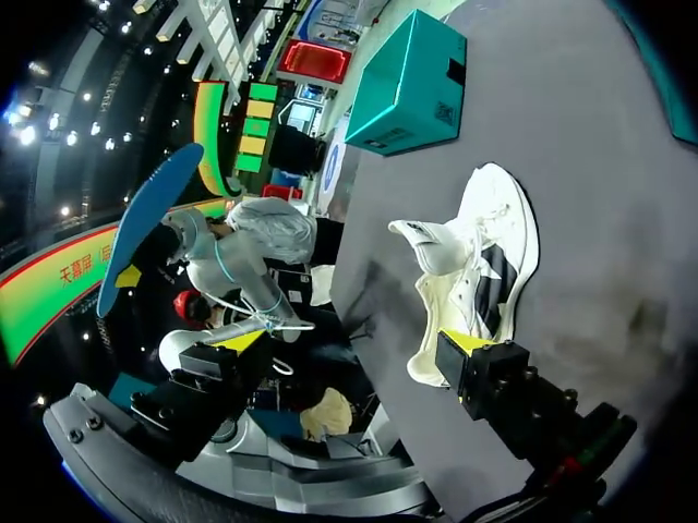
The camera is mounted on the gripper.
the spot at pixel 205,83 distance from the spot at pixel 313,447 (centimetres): 825.9
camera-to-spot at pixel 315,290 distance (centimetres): 234.3
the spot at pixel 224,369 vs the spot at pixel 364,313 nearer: spot at pixel 224,369
